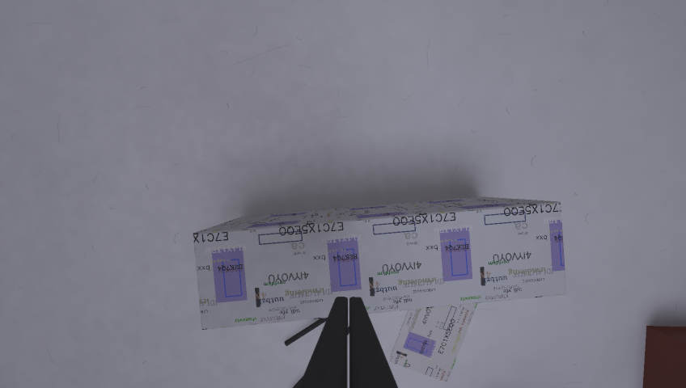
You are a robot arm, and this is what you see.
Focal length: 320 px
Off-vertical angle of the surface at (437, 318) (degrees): 90
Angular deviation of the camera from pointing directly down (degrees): 3
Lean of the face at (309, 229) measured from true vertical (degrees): 89
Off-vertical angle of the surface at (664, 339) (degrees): 0
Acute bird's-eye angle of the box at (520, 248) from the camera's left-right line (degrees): 5
